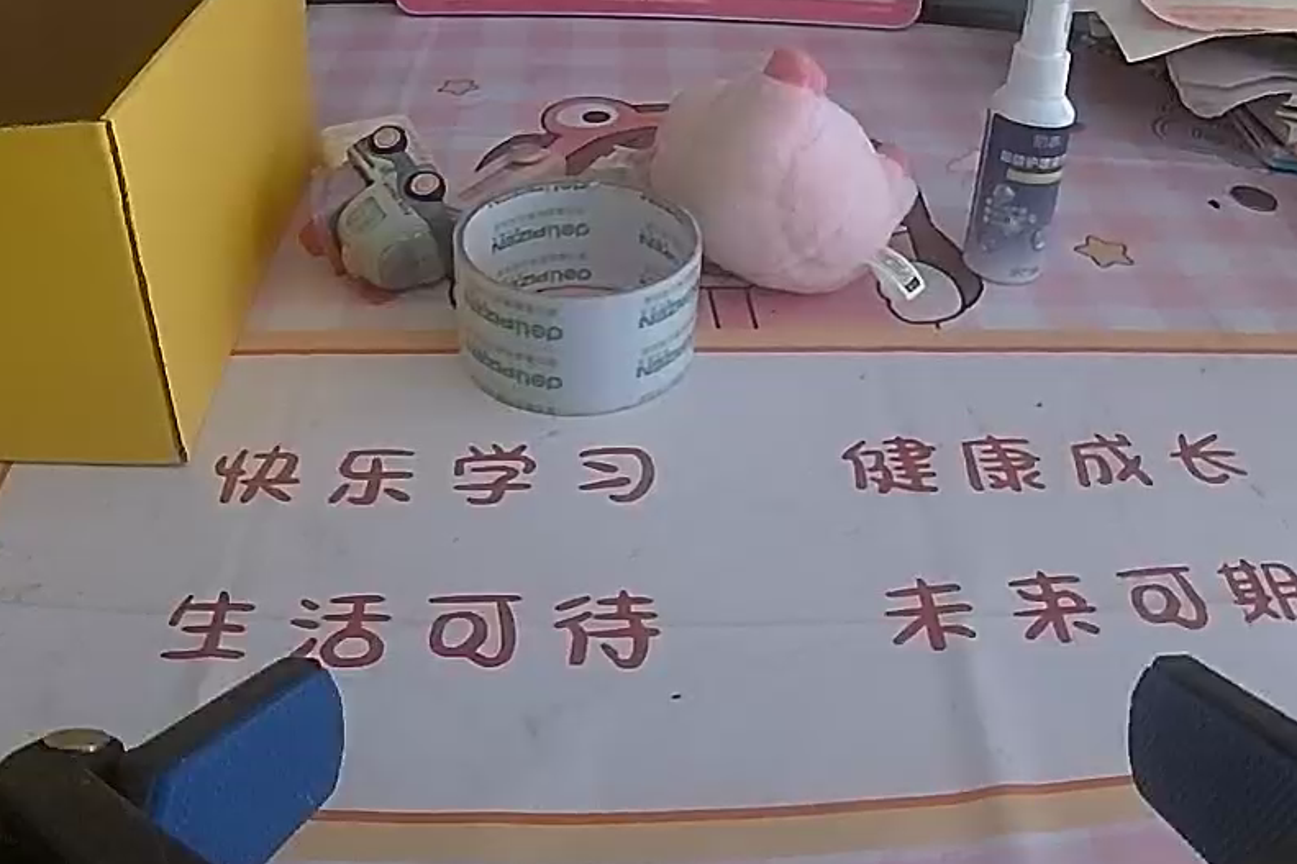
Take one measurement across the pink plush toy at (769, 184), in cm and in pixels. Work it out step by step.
True size ≈ 7.0 cm
Edge pixels: (703, 242), (850, 114)
Size in the image = sqrt((850 - 703)^2 + (242 - 114)^2) = 195 px
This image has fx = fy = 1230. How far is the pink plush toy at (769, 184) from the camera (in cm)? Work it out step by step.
Distance from the camera = focal length * true size / size in the image = 1230 * 7.0 / 195 = 44.2 cm
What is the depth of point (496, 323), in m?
0.384
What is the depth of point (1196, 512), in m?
0.375
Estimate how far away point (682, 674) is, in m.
0.314
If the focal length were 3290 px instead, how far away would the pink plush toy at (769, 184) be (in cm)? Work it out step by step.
Distance from the camera = focal length * true size / size in the image = 3290 * 7.0 / 195 = 118.1 cm
